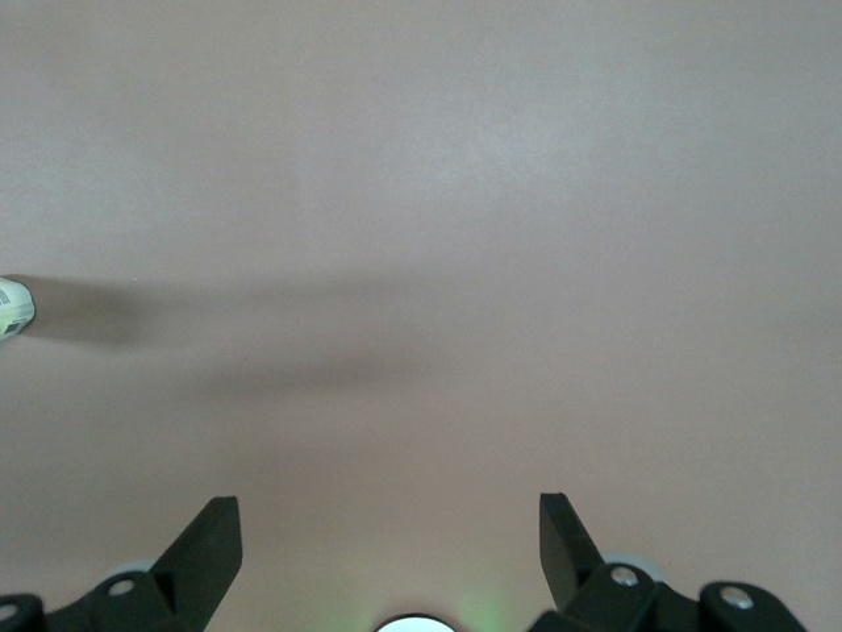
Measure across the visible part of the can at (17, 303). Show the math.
Real span ≈ 6.0 cm
Edge pixels: (17, 282), (17, 333)
Apparent span = 333 - 282 = 51 px
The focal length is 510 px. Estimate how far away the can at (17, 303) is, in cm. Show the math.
Depth = focal length * real span / apparent span = 510 * 6.0 / 51 = 60.0 cm
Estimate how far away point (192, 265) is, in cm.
59.9
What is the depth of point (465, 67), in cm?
55.6
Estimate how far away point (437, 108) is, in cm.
56.5
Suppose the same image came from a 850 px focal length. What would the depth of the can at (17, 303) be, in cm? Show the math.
Depth = focal length * real span / apparent span = 850 * 6.0 / 51 = 100.0 cm
